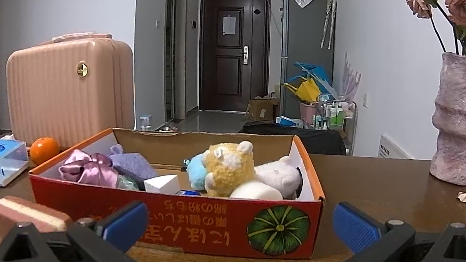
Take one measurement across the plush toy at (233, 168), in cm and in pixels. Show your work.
True size: about 4.9 cm
Edge pixels: (207, 172), (253, 166)
Size in the image = sqrt((253 - 207)^2 + (172 - 166)^2) = 46 px
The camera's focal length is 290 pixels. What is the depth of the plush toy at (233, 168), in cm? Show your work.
Depth = focal length * true size / size in the image = 290 * 4.9 / 46 = 30.9 cm
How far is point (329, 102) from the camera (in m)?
1.914
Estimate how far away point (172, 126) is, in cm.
351.0
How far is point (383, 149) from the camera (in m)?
1.333
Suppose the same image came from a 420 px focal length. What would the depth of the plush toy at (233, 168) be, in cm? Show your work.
Depth = focal length * true size / size in the image = 420 * 4.9 / 46 = 44.7 cm
